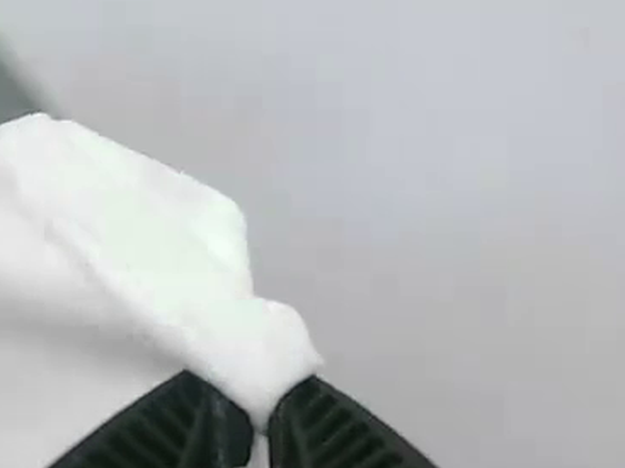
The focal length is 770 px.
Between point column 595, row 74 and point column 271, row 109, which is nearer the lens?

point column 595, row 74

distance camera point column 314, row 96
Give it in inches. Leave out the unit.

17.1

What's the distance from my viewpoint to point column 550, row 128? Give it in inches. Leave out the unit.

15.2

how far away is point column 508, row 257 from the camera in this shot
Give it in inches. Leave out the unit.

16.7

